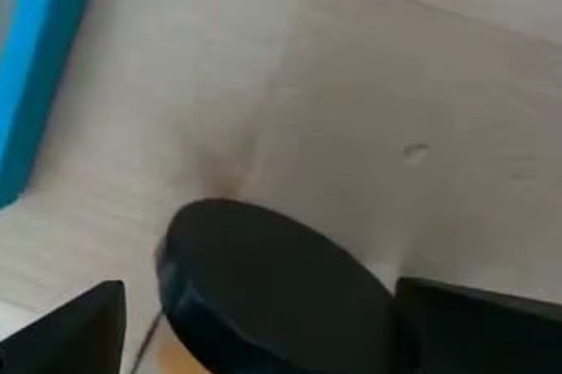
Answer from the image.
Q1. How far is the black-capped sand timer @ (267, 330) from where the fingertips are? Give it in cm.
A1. 3.1

